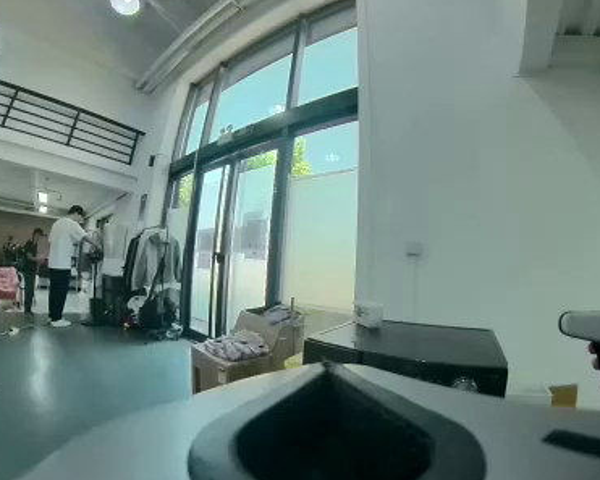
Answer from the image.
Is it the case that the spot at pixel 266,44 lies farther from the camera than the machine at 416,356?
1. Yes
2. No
1
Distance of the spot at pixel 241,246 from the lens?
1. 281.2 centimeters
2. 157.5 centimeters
1
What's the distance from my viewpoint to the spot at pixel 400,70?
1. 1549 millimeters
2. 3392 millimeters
1
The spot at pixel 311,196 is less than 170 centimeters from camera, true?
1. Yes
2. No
2
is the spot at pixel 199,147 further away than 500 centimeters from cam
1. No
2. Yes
1
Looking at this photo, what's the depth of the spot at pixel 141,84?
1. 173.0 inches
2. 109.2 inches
1
